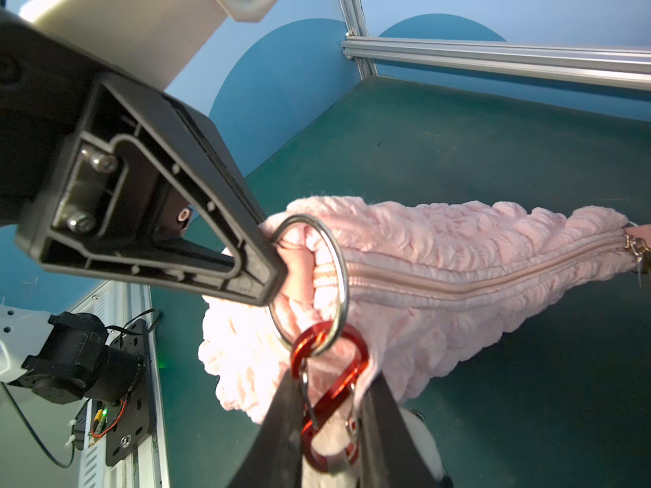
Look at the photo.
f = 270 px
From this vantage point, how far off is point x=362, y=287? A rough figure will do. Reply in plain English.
Estimated at 4 inches.
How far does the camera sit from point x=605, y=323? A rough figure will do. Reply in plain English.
Close to 11 inches.
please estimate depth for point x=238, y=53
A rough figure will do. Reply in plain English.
It's roughly 22 inches from the lens.
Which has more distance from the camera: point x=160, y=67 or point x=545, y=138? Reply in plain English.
point x=545, y=138
